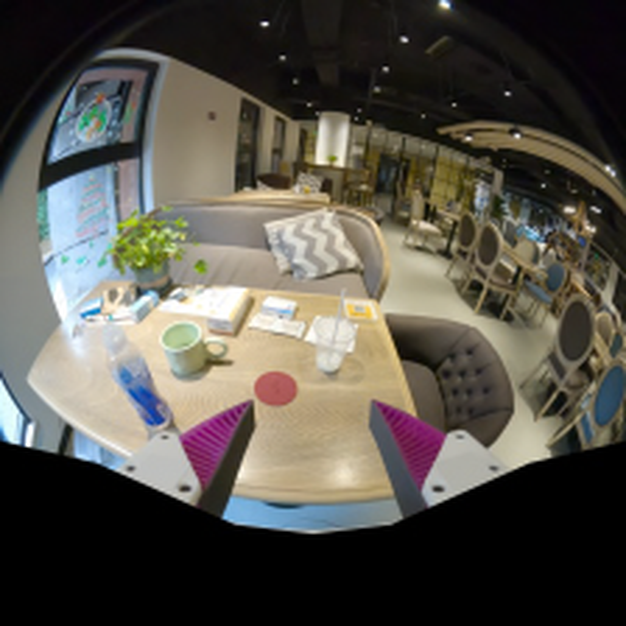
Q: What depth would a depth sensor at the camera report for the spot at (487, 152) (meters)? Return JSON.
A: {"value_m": 3.70}
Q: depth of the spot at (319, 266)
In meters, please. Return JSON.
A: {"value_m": 1.39}
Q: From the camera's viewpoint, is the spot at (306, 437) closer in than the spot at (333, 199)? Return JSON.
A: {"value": true}
